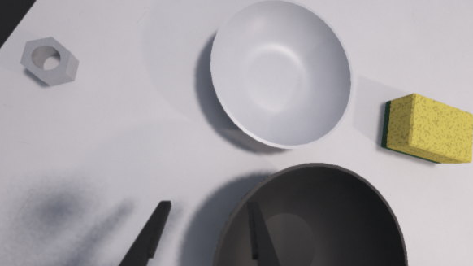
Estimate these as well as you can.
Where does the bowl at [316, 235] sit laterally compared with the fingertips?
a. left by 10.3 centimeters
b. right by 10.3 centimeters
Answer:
b
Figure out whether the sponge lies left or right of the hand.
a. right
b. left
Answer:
a
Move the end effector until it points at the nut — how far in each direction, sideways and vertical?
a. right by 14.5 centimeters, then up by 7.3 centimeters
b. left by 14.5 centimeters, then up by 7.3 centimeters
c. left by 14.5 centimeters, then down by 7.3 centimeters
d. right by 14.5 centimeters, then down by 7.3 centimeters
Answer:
b
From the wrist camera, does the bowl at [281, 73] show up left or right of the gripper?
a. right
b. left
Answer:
a
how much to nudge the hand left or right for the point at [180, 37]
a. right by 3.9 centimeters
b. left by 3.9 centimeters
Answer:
b
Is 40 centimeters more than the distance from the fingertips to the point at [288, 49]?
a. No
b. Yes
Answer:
b
